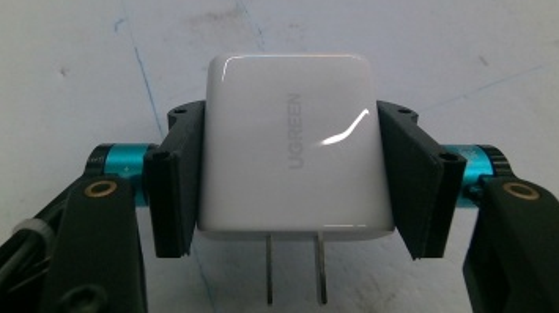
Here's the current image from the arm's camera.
Wider than 0.09 m? I mean the UGREEN wall charger at (296, 184). (yes/no)
=> No.
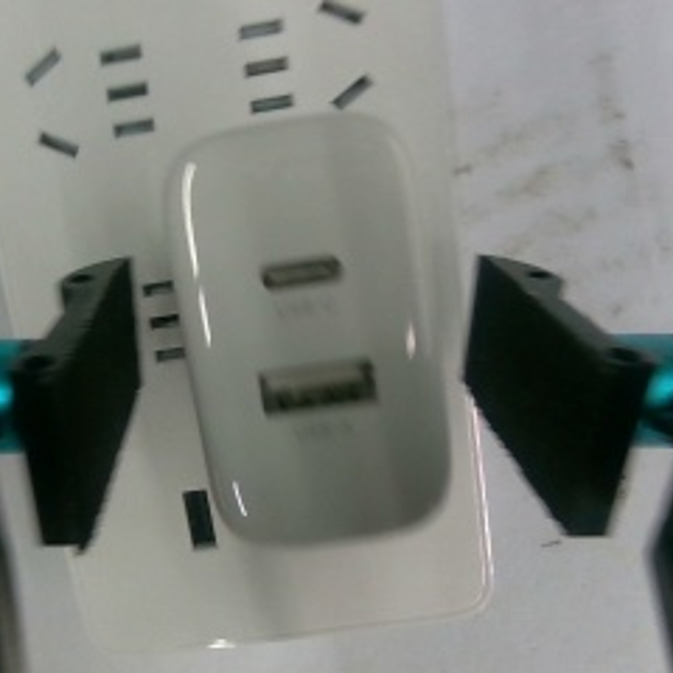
Wider than 0.08 m? I mean the white UGREEN charger at (309, 340). (yes/no)
=> No.
